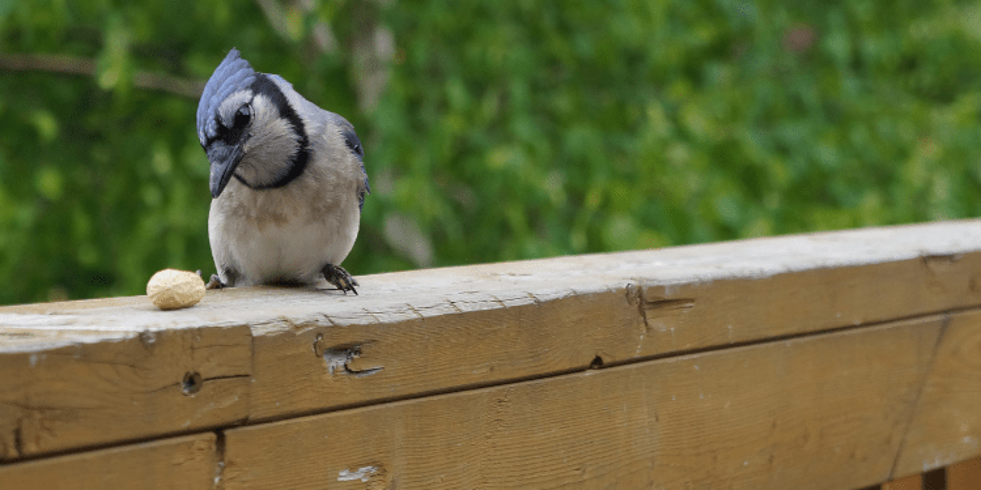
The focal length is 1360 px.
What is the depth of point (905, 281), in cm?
66.1
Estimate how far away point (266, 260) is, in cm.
68.6
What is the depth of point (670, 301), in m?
0.597
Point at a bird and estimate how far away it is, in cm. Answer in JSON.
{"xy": [279, 182], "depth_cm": 68.4}
